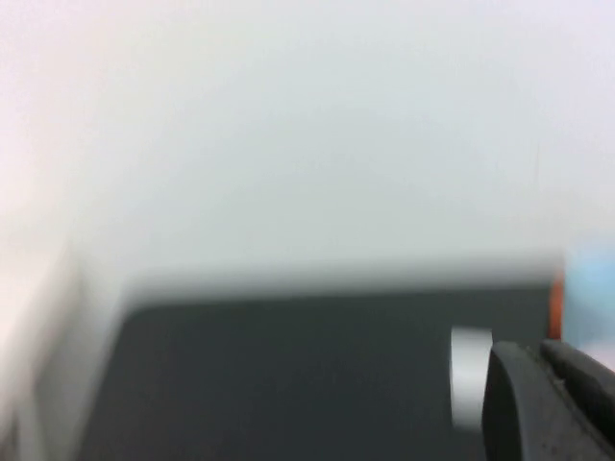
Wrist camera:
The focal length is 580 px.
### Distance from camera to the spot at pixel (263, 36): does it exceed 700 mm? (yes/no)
No

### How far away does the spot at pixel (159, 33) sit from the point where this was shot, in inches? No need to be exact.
Approx. 21 in

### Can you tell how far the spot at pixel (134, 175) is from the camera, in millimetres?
Approx. 604 mm

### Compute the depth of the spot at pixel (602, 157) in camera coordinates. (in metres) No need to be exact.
Approx. 0.63 m

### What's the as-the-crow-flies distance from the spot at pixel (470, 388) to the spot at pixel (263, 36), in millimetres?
Approx. 367 mm

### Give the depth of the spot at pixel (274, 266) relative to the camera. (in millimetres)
Approx. 661 mm

